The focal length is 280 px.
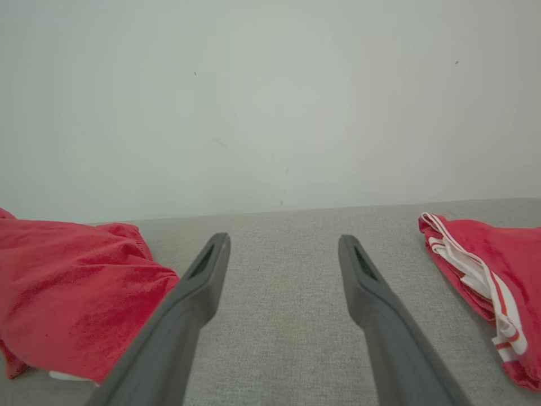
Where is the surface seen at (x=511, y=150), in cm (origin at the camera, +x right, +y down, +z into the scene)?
(55.0, -12.0, 58.9)

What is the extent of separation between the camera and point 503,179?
62.2 centimetres

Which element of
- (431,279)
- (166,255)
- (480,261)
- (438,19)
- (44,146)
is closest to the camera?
(480,261)

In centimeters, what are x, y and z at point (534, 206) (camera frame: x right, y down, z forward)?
(39.3, 0.6, 38.1)

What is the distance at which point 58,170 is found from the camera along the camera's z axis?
2.624 ft

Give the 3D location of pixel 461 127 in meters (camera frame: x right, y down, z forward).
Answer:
(0.424, -0.168, 0.585)

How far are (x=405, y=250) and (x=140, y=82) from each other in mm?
666

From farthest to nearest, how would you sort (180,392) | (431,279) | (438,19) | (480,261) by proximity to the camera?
(438,19) → (431,279) → (480,261) → (180,392)

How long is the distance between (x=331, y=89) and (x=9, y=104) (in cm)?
82.3

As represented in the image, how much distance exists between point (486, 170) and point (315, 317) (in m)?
0.632

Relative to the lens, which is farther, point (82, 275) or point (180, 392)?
point (82, 275)

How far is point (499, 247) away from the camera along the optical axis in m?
0.241

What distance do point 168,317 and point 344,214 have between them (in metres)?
0.367

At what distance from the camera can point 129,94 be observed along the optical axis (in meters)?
0.673

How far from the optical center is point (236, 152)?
2.284 ft

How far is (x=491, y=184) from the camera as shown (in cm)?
63.1

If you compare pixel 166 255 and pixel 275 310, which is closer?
pixel 275 310

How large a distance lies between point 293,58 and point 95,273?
0.545 meters

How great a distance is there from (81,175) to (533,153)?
3.771ft

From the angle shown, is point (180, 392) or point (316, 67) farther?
point (316, 67)

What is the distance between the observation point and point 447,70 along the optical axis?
54.1 centimetres

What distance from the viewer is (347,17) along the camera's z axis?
53.4 cm

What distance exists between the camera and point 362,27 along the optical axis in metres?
0.536
